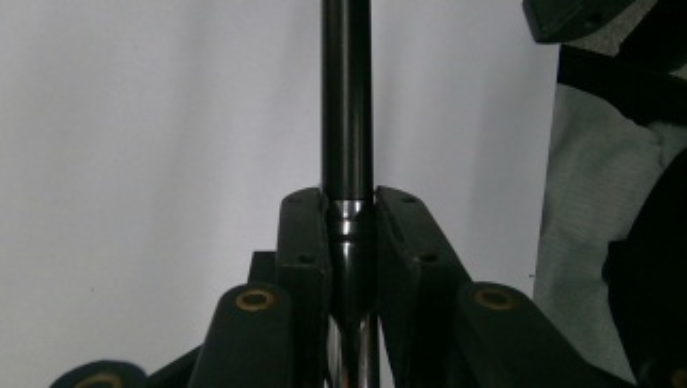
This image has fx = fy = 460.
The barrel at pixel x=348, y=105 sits 88 mm from the camera.
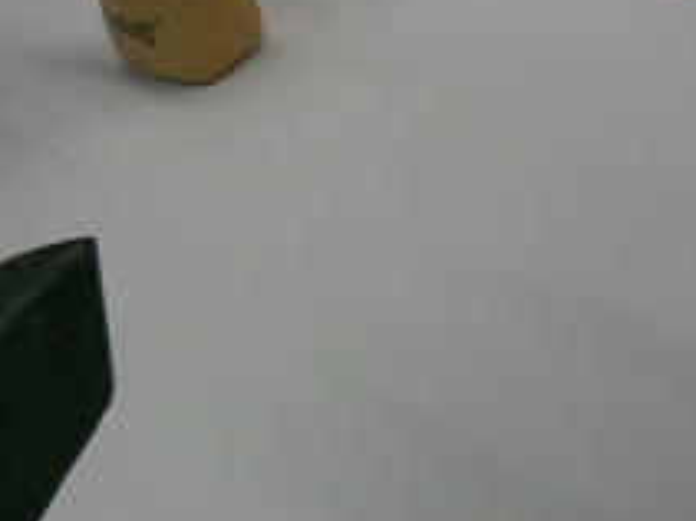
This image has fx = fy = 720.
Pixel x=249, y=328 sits 258 mm from the camera.
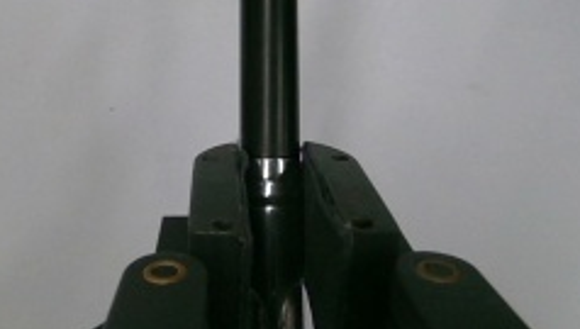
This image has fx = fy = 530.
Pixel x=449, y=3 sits 196 mm from the camera.
